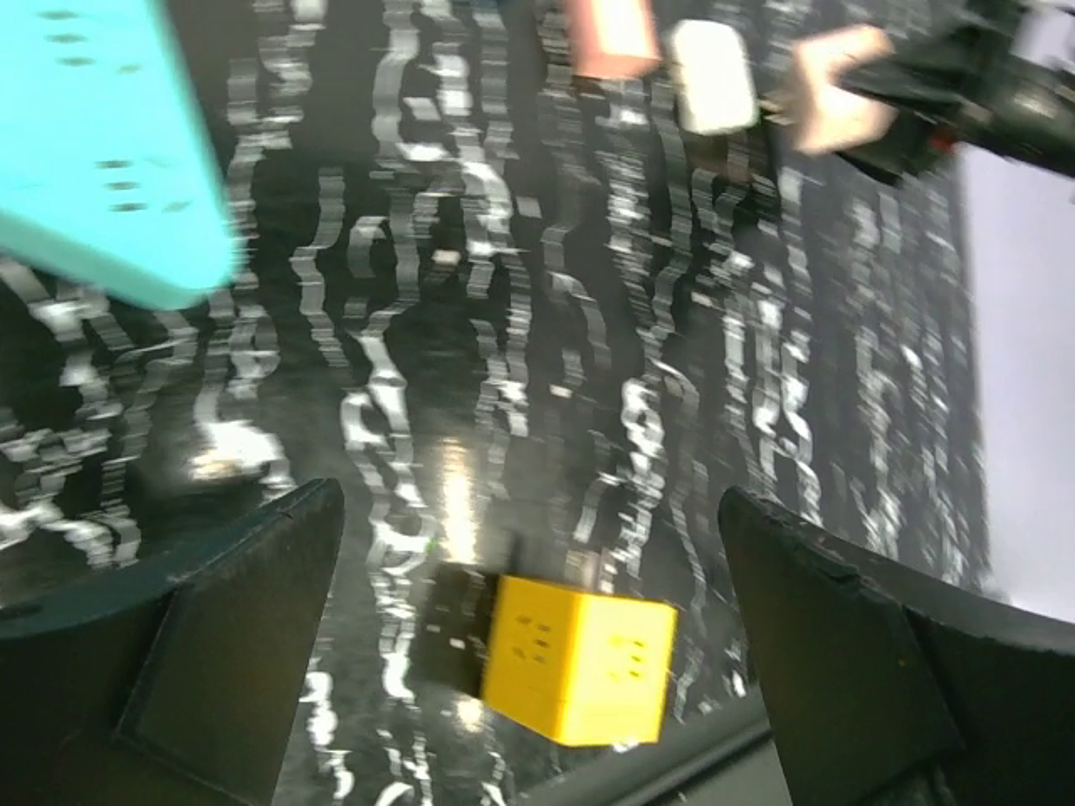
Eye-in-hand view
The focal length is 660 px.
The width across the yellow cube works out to 82mm.
